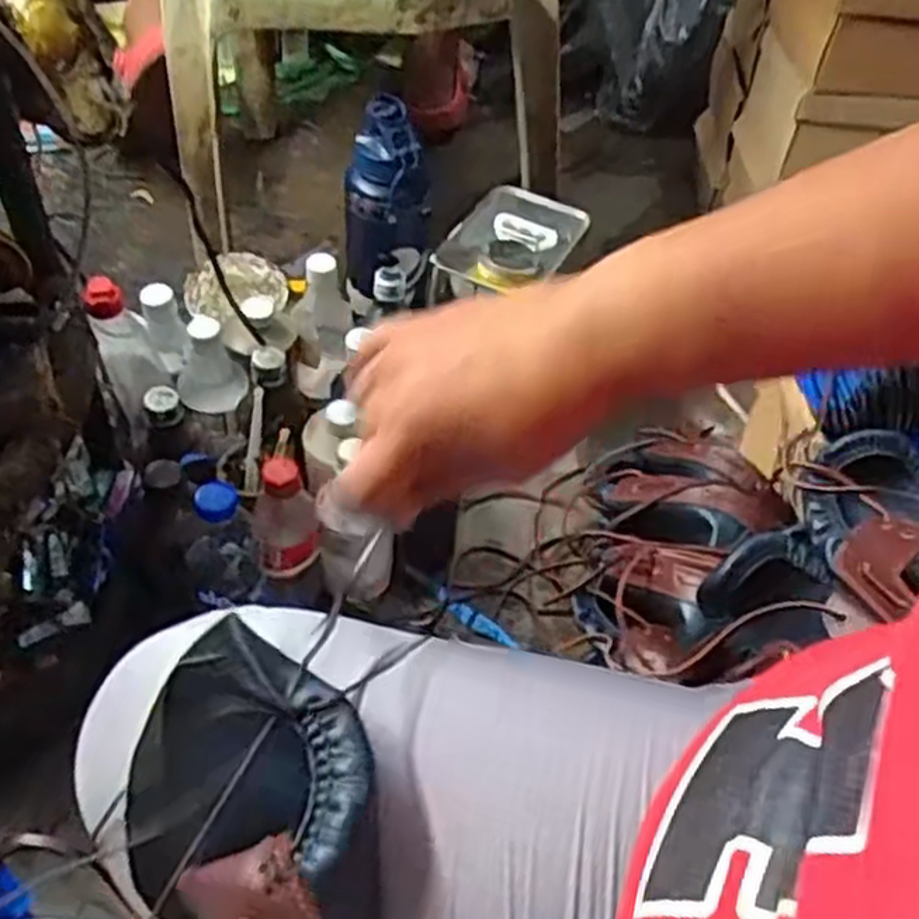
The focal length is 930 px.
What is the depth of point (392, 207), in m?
0.920
